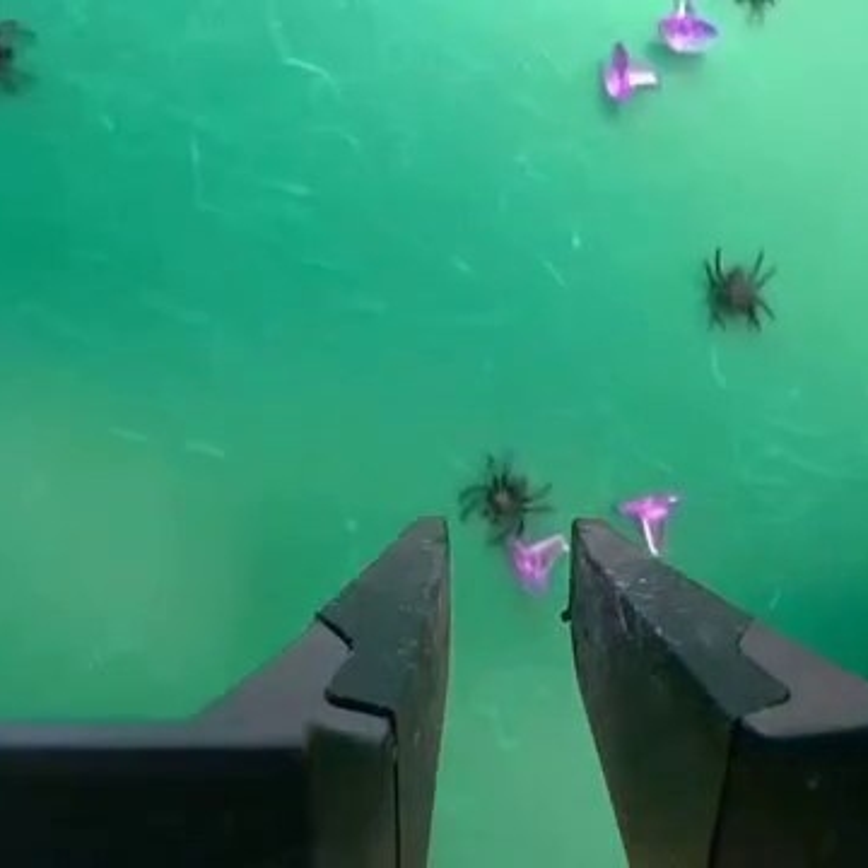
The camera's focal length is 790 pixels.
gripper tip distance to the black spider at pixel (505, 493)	18 cm
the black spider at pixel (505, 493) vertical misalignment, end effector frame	7 cm down
